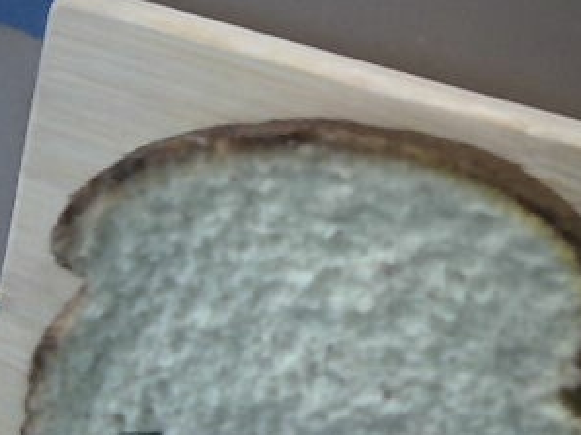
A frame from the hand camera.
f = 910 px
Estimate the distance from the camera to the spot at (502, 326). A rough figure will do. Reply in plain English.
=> Roughly 13 centimeters.
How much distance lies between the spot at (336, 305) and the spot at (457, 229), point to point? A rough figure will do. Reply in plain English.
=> Best guess: 2 centimeters.
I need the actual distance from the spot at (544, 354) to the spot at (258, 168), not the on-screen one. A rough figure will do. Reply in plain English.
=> I'd say 5 centimeters.
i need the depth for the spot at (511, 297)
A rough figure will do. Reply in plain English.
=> Somewhere near 13 centimeters.
